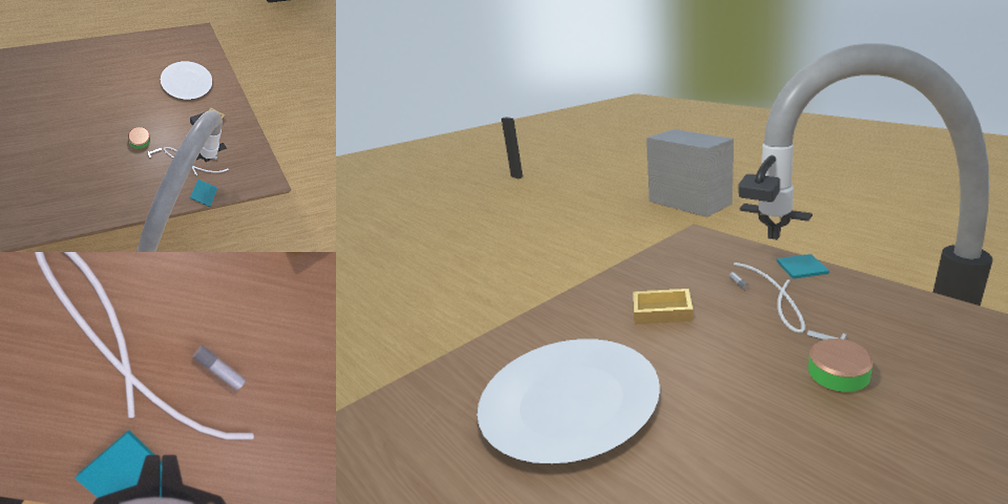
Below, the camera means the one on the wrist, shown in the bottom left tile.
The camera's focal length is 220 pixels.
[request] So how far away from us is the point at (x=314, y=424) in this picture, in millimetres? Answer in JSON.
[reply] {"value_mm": 216}
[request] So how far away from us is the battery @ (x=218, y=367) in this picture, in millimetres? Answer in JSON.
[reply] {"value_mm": 188}
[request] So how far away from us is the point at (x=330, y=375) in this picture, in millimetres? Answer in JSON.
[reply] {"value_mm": 204}
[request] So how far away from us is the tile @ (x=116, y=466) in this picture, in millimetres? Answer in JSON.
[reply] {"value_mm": 220}
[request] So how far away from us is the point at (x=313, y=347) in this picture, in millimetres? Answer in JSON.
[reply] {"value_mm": 198}
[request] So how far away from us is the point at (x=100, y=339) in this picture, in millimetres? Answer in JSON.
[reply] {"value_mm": 196}
